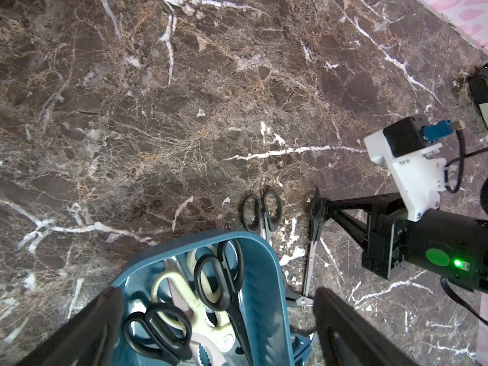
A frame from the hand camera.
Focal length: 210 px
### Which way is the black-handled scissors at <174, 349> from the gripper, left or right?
left

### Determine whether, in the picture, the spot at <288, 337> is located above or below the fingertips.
below

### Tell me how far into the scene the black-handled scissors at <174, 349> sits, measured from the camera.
20.0 centimetres

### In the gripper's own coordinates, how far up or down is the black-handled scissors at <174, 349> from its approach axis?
down: 13.8 centimetres

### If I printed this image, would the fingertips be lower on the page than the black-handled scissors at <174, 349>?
no

